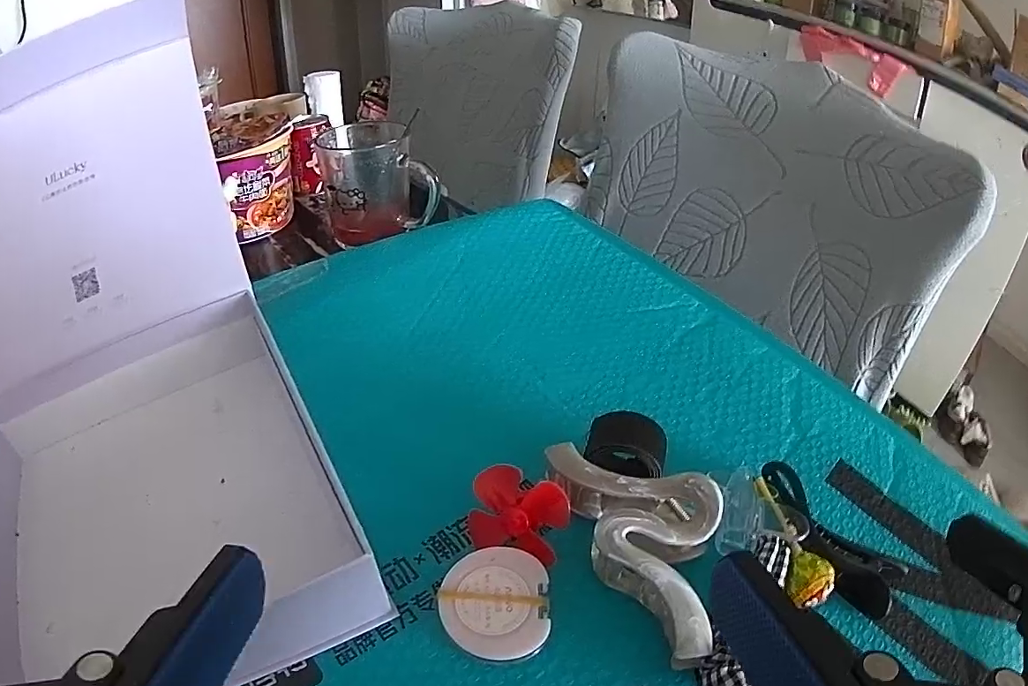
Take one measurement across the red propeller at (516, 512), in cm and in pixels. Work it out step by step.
Actual size ≈ 4.0 cm
Endpoints: (481, 503), (564, 525)
Size in pixels = √((564 − 481)² + (525 − 503)²) = 86 px
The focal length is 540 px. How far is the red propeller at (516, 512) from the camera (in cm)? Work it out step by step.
Distance from the camera = focal length × actual size ÷ size in pixels = 540 × 4.0 ÷ 86 = 25.1 cm
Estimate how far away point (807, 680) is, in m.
0.062
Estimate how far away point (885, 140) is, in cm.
37.9
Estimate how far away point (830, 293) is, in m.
0.441
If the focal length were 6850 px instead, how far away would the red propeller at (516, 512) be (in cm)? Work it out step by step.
Distance from the camera = focal length × actual size ÷ size in pixels = 6850 × 4.0 ÷ 86 = 318.6 cm
